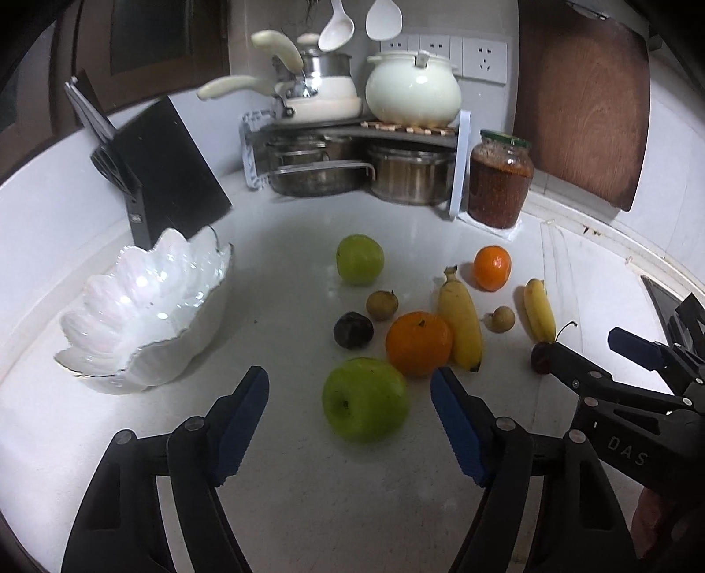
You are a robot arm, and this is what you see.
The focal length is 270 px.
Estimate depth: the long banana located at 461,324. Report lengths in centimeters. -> ~19.6 centimeters
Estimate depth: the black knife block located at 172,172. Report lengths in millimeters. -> ~293 millimeters
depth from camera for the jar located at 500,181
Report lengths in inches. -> ~12.3 inches
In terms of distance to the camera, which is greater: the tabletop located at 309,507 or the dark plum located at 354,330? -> The dark plum
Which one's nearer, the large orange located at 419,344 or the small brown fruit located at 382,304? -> The large orange
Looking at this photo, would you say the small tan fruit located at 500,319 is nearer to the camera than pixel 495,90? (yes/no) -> Yes
